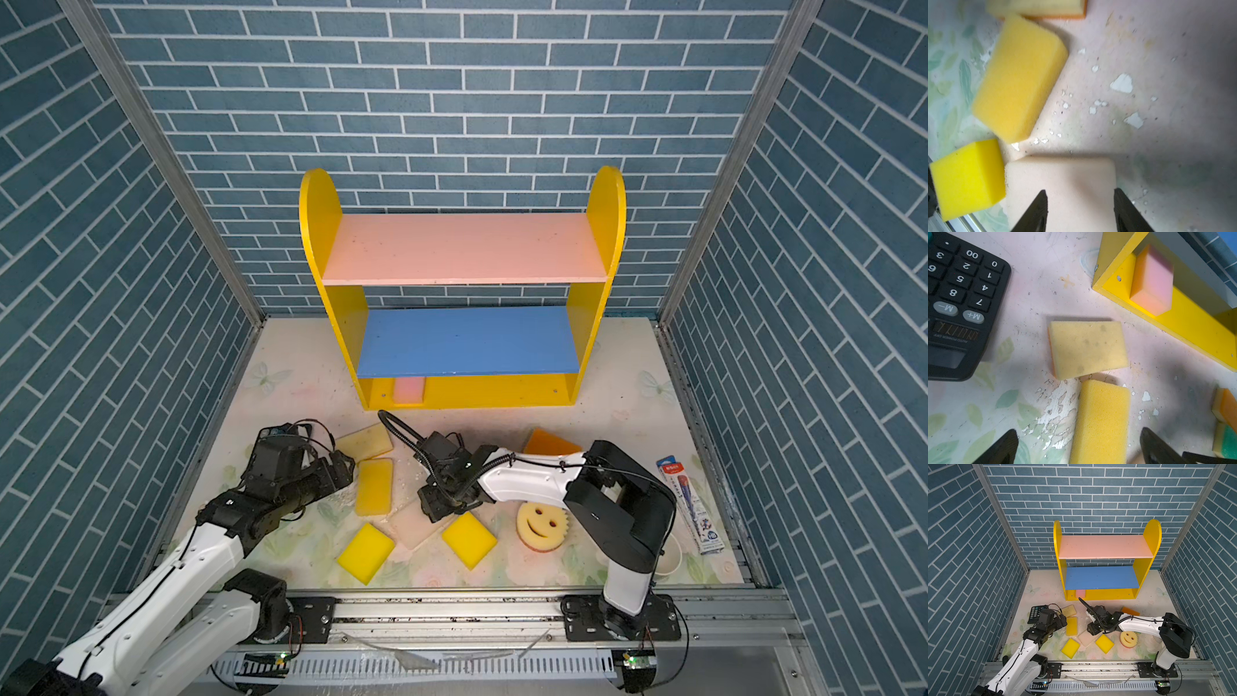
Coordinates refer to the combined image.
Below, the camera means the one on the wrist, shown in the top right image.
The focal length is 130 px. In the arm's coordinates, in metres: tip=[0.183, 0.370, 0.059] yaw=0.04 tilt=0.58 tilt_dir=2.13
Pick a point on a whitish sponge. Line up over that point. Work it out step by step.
Whitish sponge: at (1061, 174)
Where the gripper would land: (1085, 182)
Gap right in the picture ≈ -0.024 m
Gap up in the picture ≈ 0.005 m
Picture right, in the arm's axes = (cos(yaw), sin(yaw)) = (cos(0.04), sin(0.04)) = (0.999, 0.040)
Picture up, in the arm's axes = (-sin(yaw), cos(yaw)) = (-0.040, 0.999)
Move = gap right × picture right + gap up × picture up = -0.024 × (0.999, 0.040) + 0.005 × (-0.040, 0.999) = (-0.024, 0.004) m
New position = tip + move = (0.183, 0.370) + (-0.024, 0.004) = (0.159, 0.374) m
Distance to move = √((-0.024)² + 0.004²) = 0.024 m
Lined up already (within 0.02 m)? 0.024 ≥ 0.02, so no
